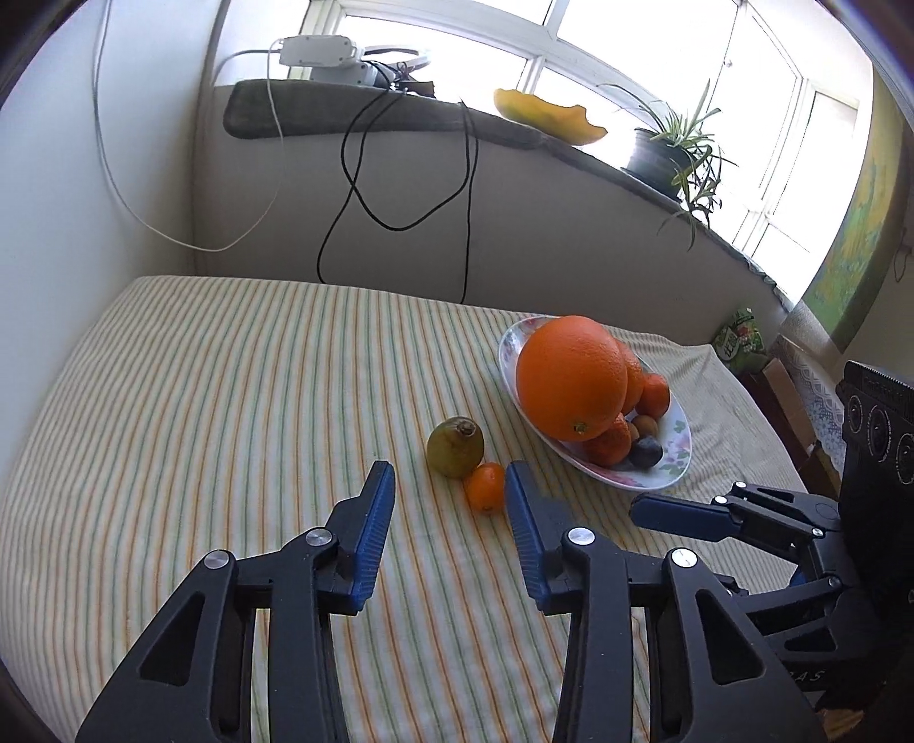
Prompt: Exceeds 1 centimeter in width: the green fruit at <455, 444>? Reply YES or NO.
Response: YES.

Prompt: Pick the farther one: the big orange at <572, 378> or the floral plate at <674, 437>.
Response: The floral plate.

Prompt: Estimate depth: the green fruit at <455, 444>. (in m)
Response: 0.19 meters.

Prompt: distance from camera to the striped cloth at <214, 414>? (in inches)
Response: 7 inches.

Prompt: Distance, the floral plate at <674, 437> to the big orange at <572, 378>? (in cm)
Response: 16 centimeters.

